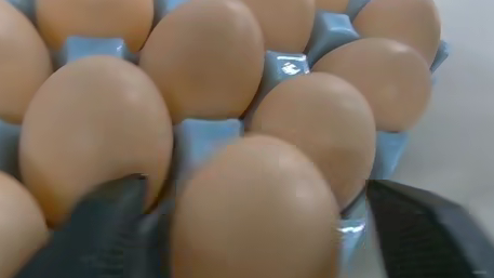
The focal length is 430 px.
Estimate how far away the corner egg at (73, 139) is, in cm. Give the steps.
True size ≈ 3.8 cm
Edge pixels: (20, 151), (170, 120)
Size in pixels = √((170 − 20)² + (151 − 120)²) = 153 px
Distance = focal length × true size / size in pixels = 430 × 3.8 / 153 = 10.7 cm
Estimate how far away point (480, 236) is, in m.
0.069
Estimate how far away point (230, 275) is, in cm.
8.2
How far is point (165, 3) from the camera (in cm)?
14.9
